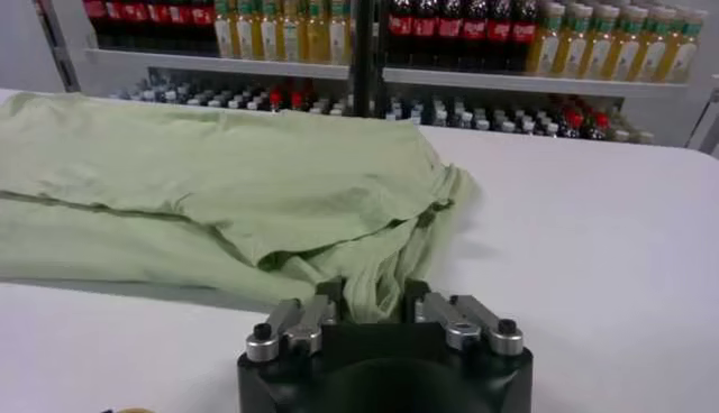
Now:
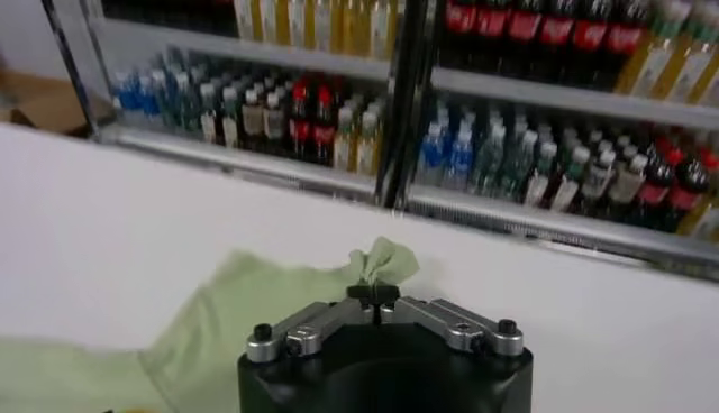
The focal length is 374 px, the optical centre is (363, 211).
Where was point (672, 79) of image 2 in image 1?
[563, 60]
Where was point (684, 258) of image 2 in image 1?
hidden
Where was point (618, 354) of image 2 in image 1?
[490, 155]
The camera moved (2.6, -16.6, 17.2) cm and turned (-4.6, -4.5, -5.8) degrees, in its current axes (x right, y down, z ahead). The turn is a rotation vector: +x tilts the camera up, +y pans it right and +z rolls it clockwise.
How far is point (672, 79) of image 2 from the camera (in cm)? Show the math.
Match in image 1: (563, 60)
Lens distortion: small
Without the rotation = (563, 60) rotated by (4.6, 4.5, 5.8) degrees = (628, 40)
Parallax in x = 628 - 672 = -44 px
Pixels from centre = 628 - 363 = 265 px
Depth = (focal length · move right - pixels from centre · move ahead) / parallax = (374 · 2.6 - 265 · 17.2) / (-44) = (972.4 - 4558) / (-44) = -3585.6 / (-44) = 81.5 cm
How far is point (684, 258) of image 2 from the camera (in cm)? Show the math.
Match in image 1: hidden, so can't triangulate
Depth ≈ 93.8 cm
